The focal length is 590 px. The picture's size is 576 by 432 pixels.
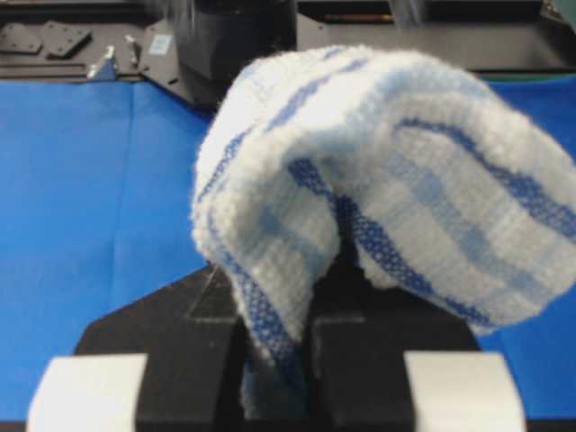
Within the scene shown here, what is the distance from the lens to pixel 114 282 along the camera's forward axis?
1.397 feet

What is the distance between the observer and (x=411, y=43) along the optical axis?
0.666m

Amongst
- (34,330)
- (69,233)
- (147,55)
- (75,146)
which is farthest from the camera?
(147,55)

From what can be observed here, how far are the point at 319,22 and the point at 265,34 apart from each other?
17.5 cm

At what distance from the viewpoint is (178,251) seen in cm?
44.6

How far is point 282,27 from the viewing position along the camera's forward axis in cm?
55.6

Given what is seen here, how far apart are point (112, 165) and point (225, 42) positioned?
0.154 metres

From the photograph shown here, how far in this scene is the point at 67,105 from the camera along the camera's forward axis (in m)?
0.565

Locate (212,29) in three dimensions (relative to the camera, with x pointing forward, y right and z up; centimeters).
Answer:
(53.3, -6.5, 17.9)

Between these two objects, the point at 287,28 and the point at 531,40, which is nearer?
the point at 287,28

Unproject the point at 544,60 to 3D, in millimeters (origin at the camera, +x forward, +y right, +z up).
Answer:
(649, 289, 183)

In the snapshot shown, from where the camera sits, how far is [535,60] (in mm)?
648

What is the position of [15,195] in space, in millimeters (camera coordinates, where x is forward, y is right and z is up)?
(483, -222, 24)

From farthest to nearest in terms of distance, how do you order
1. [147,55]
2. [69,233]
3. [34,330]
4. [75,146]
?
[147,55], [75,146], [69,233], [34,330]

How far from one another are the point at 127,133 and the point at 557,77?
0.439 meters

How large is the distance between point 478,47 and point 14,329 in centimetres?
55.6

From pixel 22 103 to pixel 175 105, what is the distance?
0.484 ft

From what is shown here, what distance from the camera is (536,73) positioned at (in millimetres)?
623

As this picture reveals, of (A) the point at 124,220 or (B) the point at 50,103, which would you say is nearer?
(A) the point at 124,220

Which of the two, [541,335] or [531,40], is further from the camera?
[531,40]

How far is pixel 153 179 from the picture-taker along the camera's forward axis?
0.499 meters

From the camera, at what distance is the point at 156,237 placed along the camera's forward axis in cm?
45.6
